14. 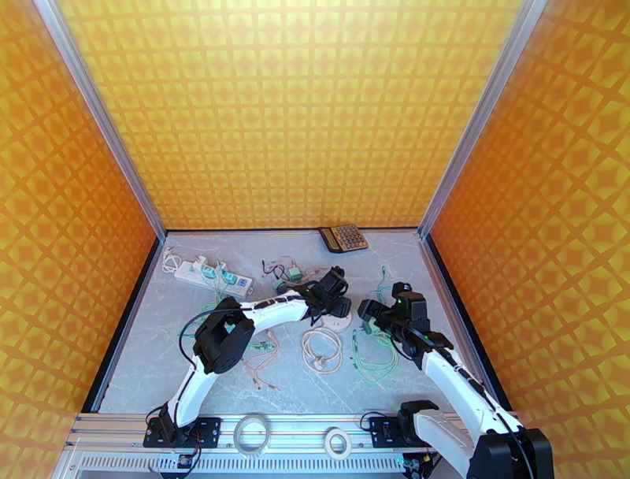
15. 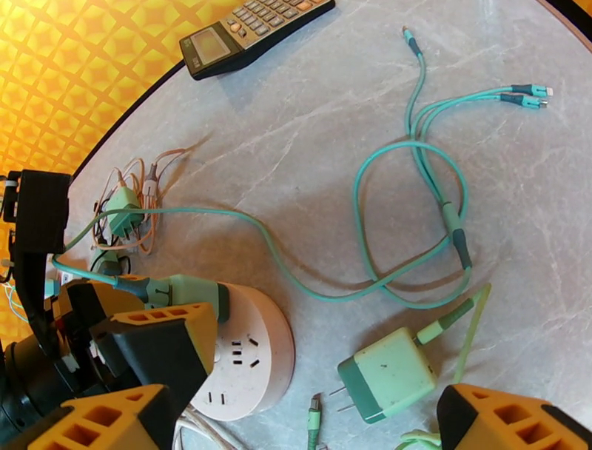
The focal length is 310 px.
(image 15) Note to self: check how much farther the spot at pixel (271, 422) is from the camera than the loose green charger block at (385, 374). Approximately 5.0 centimetres
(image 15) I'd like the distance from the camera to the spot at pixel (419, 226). Approximately 18.5 centimetres
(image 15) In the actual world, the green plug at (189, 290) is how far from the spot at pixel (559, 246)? Approximately 22.8 centimetres
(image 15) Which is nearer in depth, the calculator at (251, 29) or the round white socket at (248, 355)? The round white socket
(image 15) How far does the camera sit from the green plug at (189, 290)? Approximately 17.7 centimetres
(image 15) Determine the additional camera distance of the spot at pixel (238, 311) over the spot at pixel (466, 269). Approximately 4.9 centimetres
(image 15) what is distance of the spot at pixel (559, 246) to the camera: Approximately 13.8 centimetres
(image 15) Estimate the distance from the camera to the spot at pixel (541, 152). Approximately 15.2 centimetres
